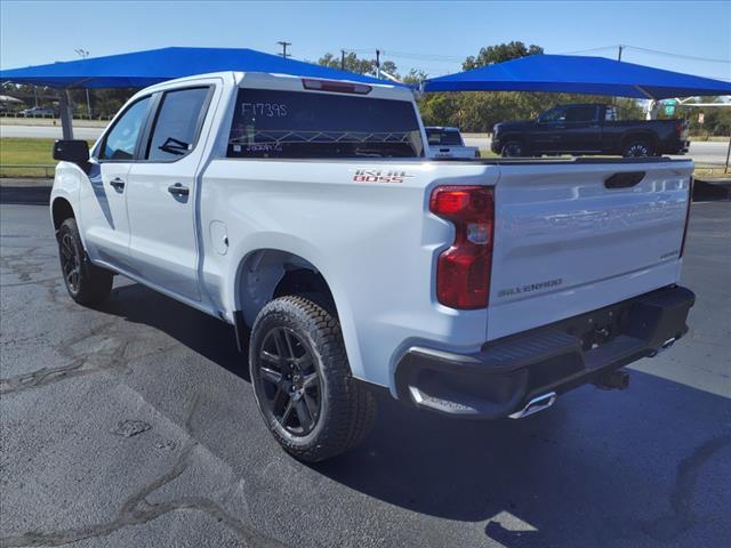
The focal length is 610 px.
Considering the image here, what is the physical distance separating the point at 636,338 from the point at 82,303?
194 inches

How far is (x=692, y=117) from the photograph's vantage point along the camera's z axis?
214 feet

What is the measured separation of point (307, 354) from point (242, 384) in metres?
1.33

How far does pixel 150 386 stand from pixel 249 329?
904mm

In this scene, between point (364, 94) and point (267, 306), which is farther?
point (364, 94)

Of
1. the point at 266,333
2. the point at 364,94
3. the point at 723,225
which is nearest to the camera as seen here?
the point at 266,333

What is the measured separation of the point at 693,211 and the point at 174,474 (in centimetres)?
1286

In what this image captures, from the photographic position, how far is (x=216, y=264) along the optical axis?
365 cm

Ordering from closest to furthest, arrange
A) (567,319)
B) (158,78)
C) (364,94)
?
1. (567,319)
2. (364,94)
3. (158,78)

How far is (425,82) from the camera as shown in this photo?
16.2m

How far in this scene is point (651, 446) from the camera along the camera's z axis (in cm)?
340

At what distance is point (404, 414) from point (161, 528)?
1.59 m

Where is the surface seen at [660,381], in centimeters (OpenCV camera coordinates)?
(208, 76, 430)

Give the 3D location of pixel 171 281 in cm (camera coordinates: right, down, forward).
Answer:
(-134, 5, 424)

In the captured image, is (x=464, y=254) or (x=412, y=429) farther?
(x=412, y=429)

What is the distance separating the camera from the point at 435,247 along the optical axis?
2352 mm

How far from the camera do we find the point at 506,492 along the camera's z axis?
2.98 m

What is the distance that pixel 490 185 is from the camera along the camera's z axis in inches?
90.1

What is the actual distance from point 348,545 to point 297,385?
2.88 ft

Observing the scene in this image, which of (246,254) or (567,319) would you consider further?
(246,254)

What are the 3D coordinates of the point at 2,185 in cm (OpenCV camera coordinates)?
(-948, -231, 1597)

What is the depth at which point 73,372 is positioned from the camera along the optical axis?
4.34 m

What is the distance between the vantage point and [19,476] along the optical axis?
305 cm
